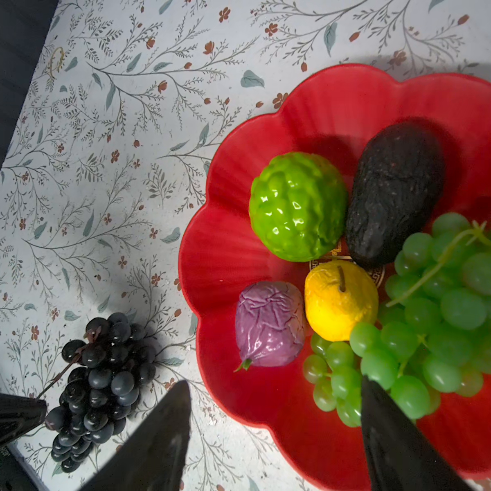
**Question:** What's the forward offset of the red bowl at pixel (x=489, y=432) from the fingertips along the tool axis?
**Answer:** 2.2 centimeters

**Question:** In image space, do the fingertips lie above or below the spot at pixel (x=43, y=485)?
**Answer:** above

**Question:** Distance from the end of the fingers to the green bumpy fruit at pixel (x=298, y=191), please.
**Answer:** 11.1 centimeters

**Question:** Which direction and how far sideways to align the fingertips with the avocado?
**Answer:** 7.5 centimeters to the right

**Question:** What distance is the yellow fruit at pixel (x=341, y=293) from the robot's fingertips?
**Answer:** 8.4 centimeters

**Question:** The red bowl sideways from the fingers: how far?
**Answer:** 11.0 centimeters to the right

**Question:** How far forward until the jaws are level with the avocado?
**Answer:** 10.0 centimeters

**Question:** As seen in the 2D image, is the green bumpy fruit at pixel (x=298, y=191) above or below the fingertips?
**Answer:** above

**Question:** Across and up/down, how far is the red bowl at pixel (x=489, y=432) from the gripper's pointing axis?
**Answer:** 11.0 centimeters to the right / 5.9 centimeters down

